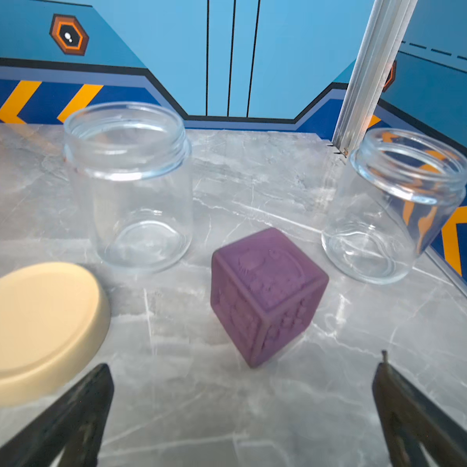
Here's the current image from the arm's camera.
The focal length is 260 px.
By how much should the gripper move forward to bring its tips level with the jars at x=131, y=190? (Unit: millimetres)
about 97 millimetres
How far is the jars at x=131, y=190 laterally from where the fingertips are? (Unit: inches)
2.8 inches to the left
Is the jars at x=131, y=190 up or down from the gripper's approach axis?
up
